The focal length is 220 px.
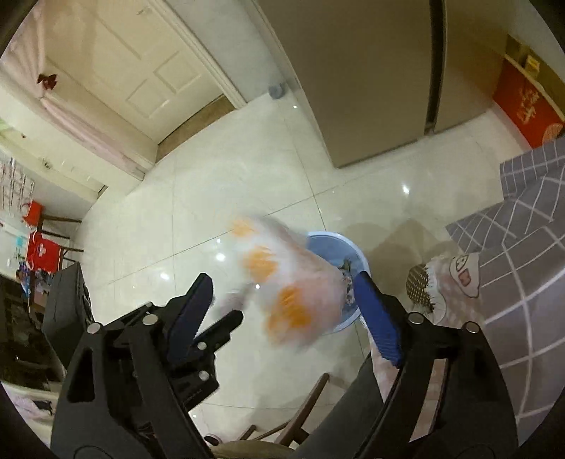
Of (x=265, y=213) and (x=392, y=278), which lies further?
(x=265, y=213)

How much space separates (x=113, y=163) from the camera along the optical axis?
1231 mm

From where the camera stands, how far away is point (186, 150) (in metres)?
1.35

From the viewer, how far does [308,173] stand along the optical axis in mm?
915

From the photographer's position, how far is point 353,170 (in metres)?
0.84

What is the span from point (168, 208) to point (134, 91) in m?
0.93

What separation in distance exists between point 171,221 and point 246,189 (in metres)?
0.54

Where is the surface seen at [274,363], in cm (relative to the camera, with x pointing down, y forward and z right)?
(55.1, 69.4, -3.7)

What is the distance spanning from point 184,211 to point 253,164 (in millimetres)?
479

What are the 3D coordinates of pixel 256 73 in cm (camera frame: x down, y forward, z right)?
(-86.7, 108.8, -16.4)

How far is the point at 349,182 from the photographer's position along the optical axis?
2.719 feet

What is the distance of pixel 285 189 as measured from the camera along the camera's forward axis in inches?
36.79

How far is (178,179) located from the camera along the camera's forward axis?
4.183ft

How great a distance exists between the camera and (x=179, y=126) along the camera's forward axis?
153.3cm

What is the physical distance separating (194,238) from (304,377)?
2.714 feet

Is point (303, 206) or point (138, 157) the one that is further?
point (138, 157)

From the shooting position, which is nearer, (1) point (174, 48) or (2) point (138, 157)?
(1) point (174, 48)
